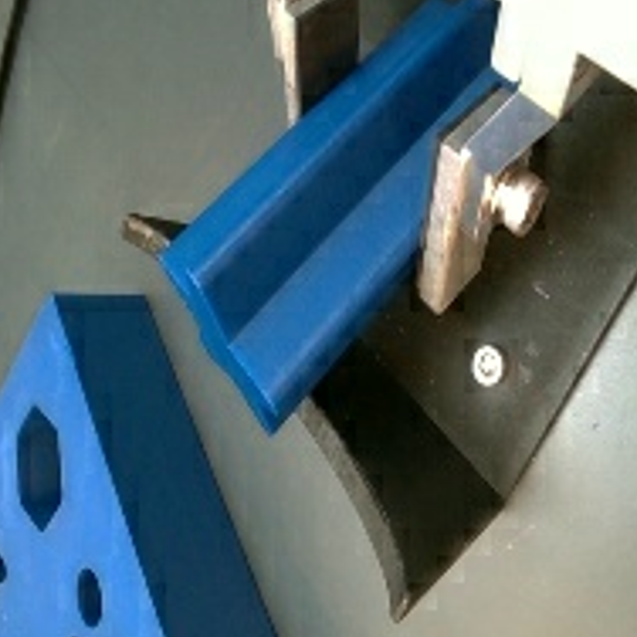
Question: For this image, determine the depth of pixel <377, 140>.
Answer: 14.0 cm

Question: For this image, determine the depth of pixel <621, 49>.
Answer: 6.4 cm

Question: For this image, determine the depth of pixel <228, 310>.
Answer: 13.0 cm

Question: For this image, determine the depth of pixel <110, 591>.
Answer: 21.7 cm

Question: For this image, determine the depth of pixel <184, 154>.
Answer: 26.5 cm

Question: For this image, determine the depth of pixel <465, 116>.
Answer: 11.1 cm

